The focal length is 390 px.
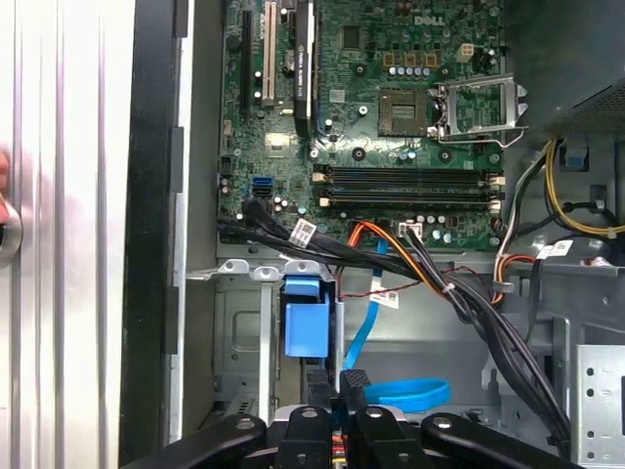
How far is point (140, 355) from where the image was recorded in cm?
17.6

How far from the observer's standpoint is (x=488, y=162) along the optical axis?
1.106 feet

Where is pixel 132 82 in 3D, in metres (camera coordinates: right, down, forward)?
(-0.083, -0.073, 0.180)

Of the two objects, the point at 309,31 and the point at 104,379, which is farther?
the point at 104,379

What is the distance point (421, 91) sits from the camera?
0.339 meters

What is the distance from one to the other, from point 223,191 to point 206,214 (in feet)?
0.128

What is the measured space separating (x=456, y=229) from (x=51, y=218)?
0.368 metres

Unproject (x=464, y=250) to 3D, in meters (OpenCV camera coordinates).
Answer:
(0.136, 0.010, 0.341)

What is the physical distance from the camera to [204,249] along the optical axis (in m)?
0.291

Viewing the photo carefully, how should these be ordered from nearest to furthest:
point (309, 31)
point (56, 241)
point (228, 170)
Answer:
point (309, 31)
point (228, 170)
point (56, 241)

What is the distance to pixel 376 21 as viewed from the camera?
344 millimetres

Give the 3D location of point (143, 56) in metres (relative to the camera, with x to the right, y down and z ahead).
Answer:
(-0.078, -0.086, 0.180)

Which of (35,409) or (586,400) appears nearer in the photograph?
(586,400)

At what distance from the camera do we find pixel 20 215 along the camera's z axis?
354 mm

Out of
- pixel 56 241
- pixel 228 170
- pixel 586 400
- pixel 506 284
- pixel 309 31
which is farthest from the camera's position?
pixel 56 241

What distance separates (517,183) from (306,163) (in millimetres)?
189

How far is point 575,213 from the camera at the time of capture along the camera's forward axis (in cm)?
34.3

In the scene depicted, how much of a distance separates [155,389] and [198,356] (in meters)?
0.118

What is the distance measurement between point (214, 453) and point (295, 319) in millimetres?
102

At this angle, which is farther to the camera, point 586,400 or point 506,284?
point 506,284

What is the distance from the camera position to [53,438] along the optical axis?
13.80 inches

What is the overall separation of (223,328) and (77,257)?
15.1 centimetres

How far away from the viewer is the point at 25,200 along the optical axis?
35.7 centimetres
